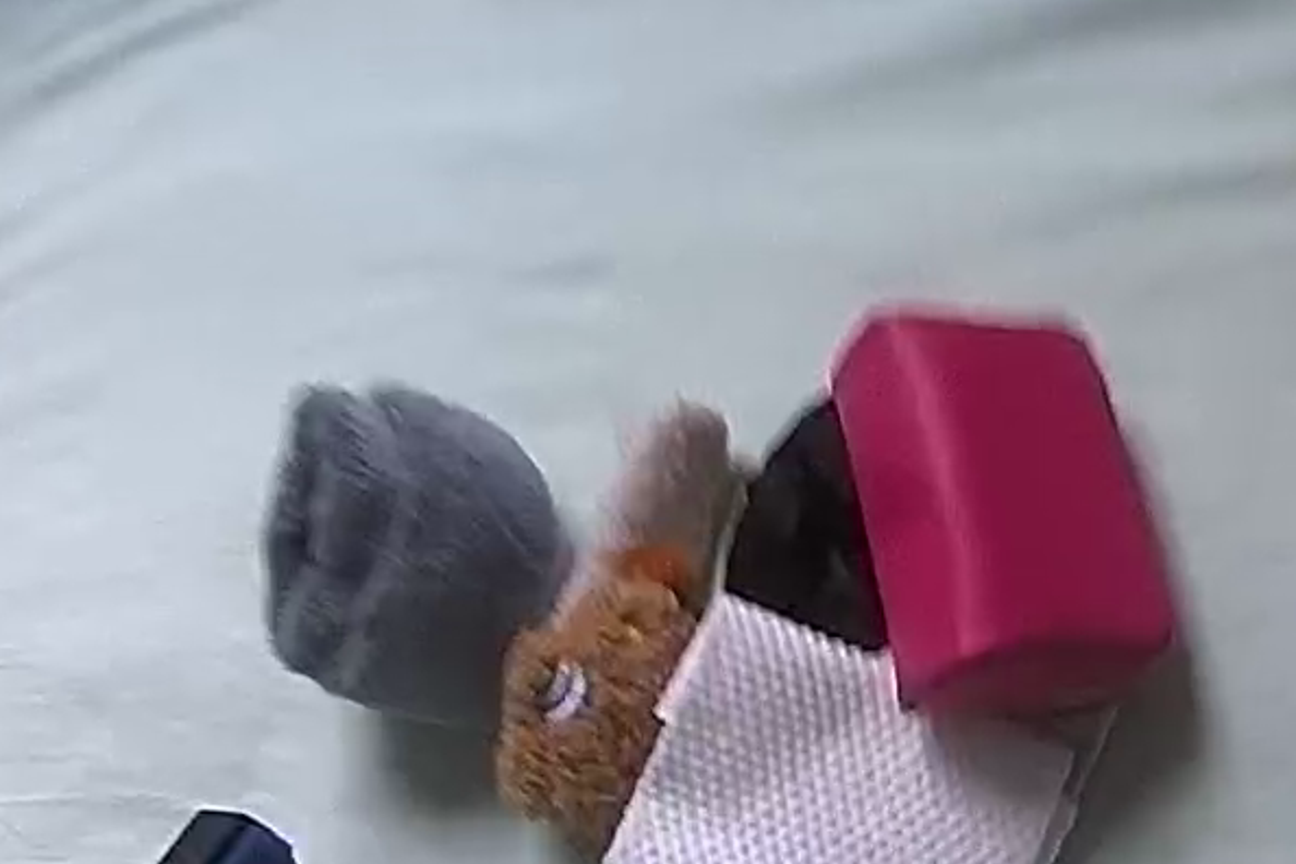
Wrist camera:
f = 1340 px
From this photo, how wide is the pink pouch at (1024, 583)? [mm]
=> I'd say 67 mm.
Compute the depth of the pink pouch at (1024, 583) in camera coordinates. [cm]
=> 29.3 cm.
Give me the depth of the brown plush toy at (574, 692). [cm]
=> It's 32.9 cm away.
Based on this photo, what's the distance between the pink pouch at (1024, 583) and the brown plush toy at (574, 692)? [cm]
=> Estimated: 11.8 cm.
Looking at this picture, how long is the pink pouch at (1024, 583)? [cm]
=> I'd guess 9.7 cm.
